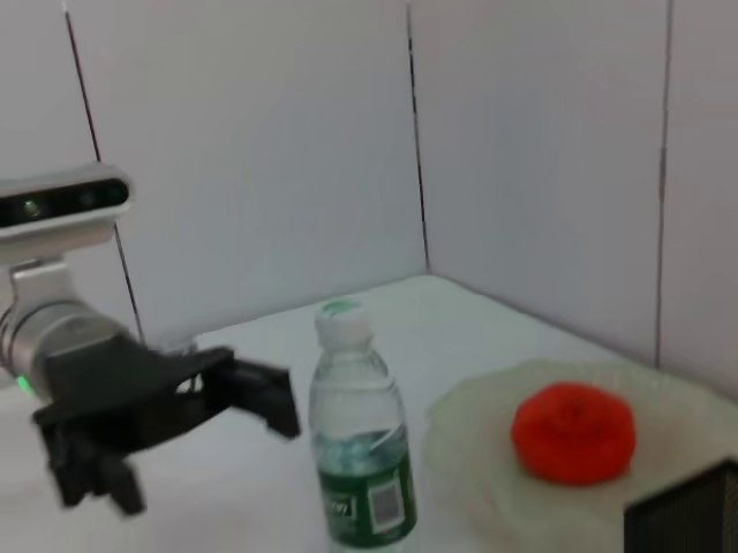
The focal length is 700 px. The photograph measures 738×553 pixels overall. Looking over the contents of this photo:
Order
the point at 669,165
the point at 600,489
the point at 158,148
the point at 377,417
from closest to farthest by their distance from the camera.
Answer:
the point at 377,417
the point at 600,489
the point at 669,165
the point at 158,148

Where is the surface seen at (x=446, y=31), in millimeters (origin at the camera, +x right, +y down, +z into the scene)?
(83, -295, 839)

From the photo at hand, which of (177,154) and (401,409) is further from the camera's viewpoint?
(177,154)

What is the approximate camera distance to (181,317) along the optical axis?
881mm

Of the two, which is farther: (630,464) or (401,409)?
(630,464)

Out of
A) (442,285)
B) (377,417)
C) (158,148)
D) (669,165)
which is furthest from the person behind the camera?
(442,285)

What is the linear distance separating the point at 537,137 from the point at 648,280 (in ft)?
0.638

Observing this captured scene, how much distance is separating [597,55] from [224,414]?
487 millimetres

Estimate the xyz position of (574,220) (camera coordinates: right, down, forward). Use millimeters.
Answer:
(204, -59, 724)

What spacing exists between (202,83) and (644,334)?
0.556m

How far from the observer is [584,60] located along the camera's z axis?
66.5cm

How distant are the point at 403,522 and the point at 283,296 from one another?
53.7 centimetres

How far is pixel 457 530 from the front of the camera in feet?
1.561

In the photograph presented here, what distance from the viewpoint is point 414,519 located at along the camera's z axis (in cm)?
44.2

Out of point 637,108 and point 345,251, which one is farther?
point 345,251

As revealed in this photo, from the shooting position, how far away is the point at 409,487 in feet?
1.418

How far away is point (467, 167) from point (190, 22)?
36.3cm

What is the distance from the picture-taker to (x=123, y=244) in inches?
32.67

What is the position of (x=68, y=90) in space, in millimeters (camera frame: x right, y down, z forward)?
(-330, -201, 755)

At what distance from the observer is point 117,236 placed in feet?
2.713

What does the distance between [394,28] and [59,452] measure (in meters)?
0.713

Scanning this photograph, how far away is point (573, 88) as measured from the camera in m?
0.685

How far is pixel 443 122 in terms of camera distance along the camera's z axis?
35.10 inches
